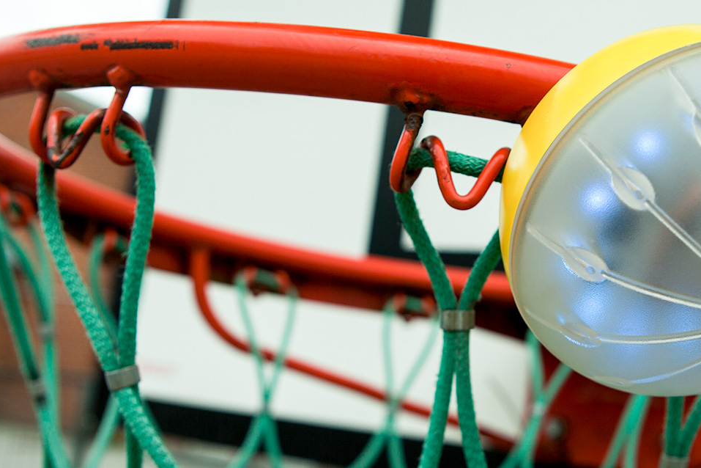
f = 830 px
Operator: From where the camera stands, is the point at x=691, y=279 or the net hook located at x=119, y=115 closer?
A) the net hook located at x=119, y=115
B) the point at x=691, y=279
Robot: B)
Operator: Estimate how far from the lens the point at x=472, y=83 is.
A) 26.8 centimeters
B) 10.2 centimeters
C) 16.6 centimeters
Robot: A)
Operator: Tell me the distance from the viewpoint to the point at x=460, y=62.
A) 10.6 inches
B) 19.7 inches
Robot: A)
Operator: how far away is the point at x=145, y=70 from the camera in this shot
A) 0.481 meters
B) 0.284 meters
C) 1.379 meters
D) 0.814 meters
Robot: B)
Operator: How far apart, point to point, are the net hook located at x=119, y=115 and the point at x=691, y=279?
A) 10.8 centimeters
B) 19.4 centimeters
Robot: B)
